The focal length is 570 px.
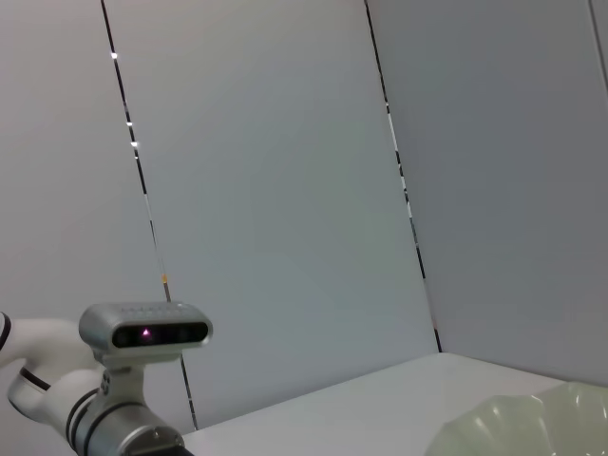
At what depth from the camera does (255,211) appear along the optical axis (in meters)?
0.88

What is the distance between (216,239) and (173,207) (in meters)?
0.08

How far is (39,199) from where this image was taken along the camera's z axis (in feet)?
2.63

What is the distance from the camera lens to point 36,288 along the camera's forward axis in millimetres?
794

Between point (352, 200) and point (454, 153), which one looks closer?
point (454, 153)

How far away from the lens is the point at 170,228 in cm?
84.7

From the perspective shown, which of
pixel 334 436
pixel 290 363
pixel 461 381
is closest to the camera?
pixel 334 436

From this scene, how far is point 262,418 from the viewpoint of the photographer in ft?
2.65

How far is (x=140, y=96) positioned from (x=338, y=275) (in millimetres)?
402

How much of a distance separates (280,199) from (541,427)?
0.51m

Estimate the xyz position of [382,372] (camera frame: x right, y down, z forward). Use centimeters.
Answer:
(11.2, 22.4, 90.0)

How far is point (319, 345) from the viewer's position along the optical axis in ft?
2.94

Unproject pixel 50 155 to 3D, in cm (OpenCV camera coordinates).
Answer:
(-36.2, -10.4, 80.9)

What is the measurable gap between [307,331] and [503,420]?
0.42m

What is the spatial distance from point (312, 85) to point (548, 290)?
0.47 m

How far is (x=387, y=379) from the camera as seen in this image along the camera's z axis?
0.86 meters

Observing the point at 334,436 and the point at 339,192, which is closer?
the point at 334,436

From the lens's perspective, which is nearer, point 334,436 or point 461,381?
point 334,436

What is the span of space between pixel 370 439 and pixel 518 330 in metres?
0.25

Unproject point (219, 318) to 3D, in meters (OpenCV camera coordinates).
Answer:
(-0.136, 0.133, 0.859)

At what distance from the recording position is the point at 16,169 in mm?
795

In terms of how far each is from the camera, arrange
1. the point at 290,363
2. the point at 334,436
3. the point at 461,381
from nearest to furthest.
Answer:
the point at 334,436
the point at 461,381
the point at 290,363

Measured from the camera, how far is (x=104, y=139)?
0.83m
